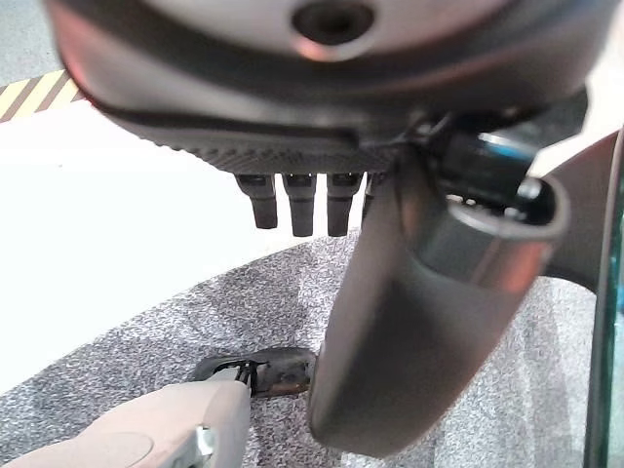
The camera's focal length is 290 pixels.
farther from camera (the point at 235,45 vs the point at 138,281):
point at 138,281
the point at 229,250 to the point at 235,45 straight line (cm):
48
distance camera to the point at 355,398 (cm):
7
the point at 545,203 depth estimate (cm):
6
